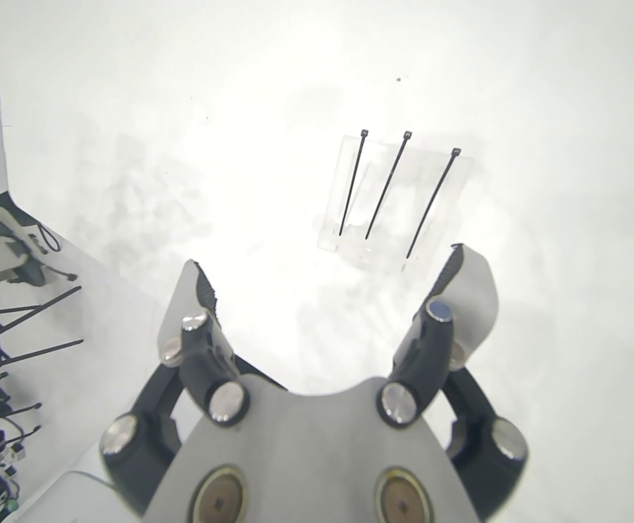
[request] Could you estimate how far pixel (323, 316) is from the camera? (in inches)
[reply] Close to 10.0 inches.
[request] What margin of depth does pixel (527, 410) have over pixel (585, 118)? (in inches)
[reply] My estimate is 2.2 inches.
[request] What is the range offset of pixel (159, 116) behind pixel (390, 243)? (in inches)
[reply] Looks like 1.7 inches.
